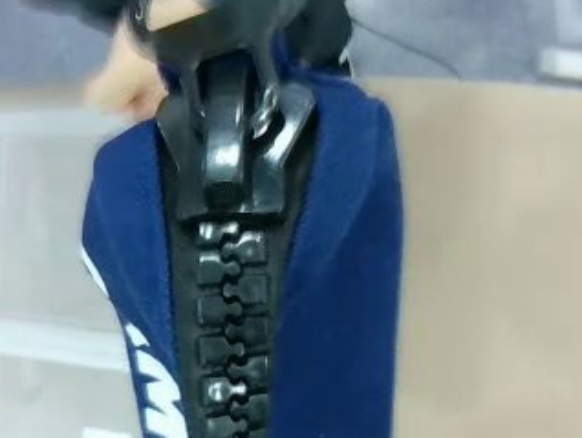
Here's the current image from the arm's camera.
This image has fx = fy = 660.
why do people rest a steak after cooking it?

resting helps the meat hold on to its juices when you cut it.

Measure pixel (474,180) to pixel (350,437), straight line. Use cm. Write numbers in words.

Forty-four centimetres.

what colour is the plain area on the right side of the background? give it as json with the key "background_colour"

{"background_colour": "tan"}

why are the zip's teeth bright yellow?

they're not, they're black

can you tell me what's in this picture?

it's a close-up of a dark blue fabric item with a chunky black zip and some white lettering, in front of a blurry background.

